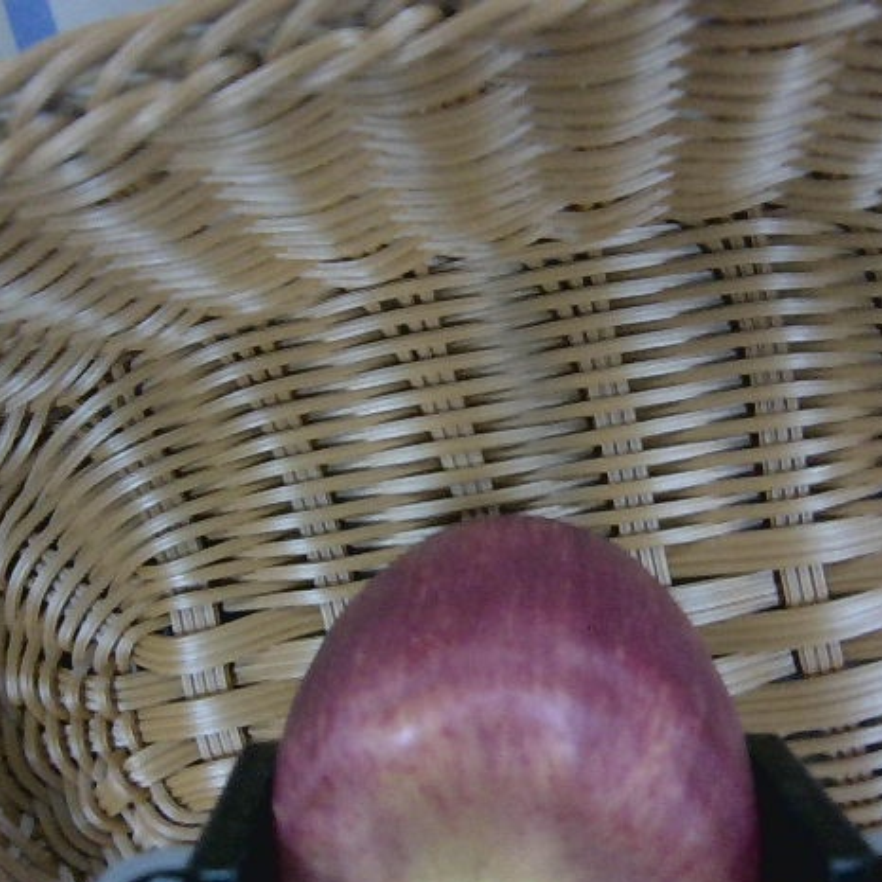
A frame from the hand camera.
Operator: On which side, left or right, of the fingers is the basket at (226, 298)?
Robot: left
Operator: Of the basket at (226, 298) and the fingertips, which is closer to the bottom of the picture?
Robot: the fingertips
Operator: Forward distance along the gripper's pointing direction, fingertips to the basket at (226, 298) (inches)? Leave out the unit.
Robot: 0.9
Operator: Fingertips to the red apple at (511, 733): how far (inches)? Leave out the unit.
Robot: 1.8
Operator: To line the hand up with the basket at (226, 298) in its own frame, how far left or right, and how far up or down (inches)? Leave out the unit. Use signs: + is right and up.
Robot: -2.1, 3.4
